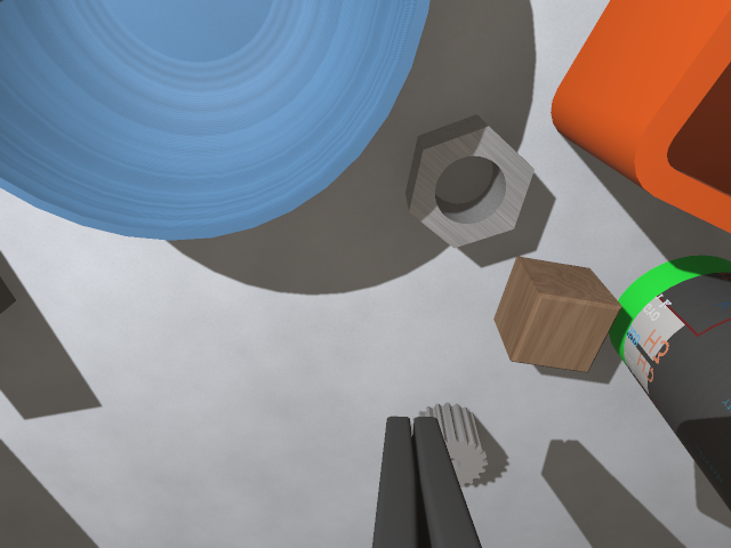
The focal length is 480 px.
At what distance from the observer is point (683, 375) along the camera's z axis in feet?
0.55

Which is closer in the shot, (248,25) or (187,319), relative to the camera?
(248,25)

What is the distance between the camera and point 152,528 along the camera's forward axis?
29.1 cm

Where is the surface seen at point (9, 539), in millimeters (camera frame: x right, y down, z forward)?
(-220, 164, 298)

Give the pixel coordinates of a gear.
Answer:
(460, 440)

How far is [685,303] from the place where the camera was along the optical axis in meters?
0.18

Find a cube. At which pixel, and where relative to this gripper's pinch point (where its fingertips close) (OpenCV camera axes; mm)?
[554, 314], offset (59, -27, 63)

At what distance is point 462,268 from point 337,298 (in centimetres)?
5.5

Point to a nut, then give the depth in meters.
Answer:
(481, 209), 0.179 meters

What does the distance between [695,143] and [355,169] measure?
0.12 m

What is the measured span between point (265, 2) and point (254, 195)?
0.207ft

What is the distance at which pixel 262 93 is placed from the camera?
0.16 meters

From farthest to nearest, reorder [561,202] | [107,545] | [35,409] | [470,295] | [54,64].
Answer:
[107,545], [35,409], [470,295], [561,202], [54,64]

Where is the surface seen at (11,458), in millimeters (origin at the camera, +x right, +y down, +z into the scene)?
(-193, 100, 263)

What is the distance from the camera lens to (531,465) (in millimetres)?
262

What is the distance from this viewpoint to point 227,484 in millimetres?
272

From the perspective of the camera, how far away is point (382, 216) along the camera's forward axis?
0.19 metres

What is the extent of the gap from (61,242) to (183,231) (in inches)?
3.72

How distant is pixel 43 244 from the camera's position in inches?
7.88

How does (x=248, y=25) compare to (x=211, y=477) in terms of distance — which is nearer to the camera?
(x=248, y=25)
